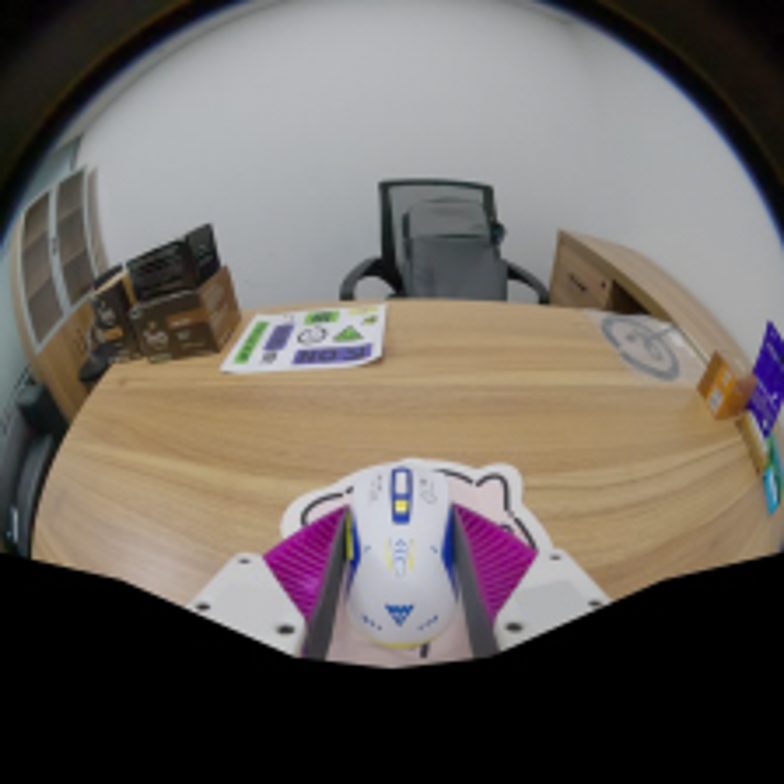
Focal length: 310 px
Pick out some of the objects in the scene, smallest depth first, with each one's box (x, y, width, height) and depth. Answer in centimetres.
white cartoon mouse pad: [189, 458, 420, 210], 7.3 cm
brown cardboard box: [130, 266, 112, 94], 33.1 cm
sticker sheet: [220, 304, 165, 70], 37.3 cm
black office chair: [340, 178, 210, 126], 88.7 cm
wooden drawer cabinet: [550, 245, 62, 63], 92.7 cm

